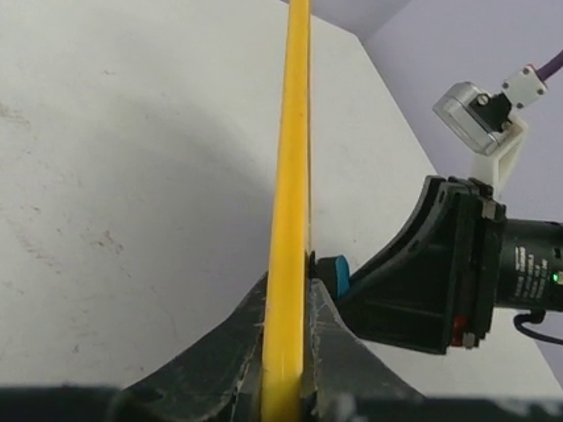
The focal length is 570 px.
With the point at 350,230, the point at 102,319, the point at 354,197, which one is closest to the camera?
the point at 102,319

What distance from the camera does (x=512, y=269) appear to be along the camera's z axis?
323 millimetres

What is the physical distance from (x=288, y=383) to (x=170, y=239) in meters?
0.307

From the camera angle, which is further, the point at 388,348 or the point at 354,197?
the point at 354,197

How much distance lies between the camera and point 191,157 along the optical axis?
1.478 feet

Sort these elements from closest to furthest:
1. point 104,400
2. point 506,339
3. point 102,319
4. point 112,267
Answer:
point 104,400, point 102,319, point 112,267, point 506,339

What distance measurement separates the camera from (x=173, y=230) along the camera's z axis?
393mm

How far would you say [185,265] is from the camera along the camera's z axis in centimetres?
38.3

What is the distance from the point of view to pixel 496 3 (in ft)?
2.650

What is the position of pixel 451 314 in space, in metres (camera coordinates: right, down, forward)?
(0.099, 0.060, 0.325)

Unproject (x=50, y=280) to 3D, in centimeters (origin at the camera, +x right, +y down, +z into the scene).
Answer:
(-12.2, 3.7, 30.9)

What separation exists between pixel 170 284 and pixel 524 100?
237 mm

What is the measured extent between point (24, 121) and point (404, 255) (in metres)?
0.243

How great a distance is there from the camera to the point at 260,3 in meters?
0.717

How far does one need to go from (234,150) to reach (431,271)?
228mm

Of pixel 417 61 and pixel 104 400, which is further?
pixel 417 61

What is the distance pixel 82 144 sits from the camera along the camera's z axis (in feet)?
1.244

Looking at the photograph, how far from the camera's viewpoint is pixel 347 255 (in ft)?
1.742

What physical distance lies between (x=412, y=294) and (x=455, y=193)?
65 mm

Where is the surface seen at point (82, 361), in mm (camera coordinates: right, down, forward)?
(-101, 77, 296)

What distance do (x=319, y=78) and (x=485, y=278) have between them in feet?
1.484

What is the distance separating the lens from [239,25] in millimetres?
637

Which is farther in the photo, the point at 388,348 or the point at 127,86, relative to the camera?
the point at 388,348
